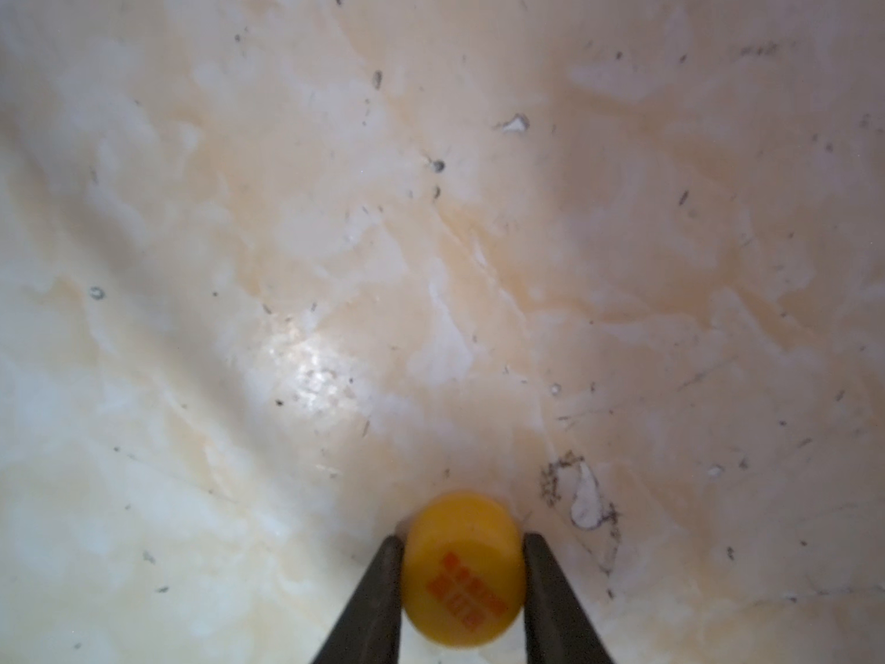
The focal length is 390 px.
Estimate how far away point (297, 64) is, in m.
0.080
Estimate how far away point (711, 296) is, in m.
0.091
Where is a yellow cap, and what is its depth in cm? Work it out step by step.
Position in the image: (462, 557)
Opposite edges: (402, 569), (524, 569)
Apparent span = 524 - 402 = 122 px
True span ≈ 2.6 cm
Depth = focal length * true span / apparent span = 390 * 2.6 / 122 = 8.3 cm
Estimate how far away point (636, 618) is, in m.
0.104
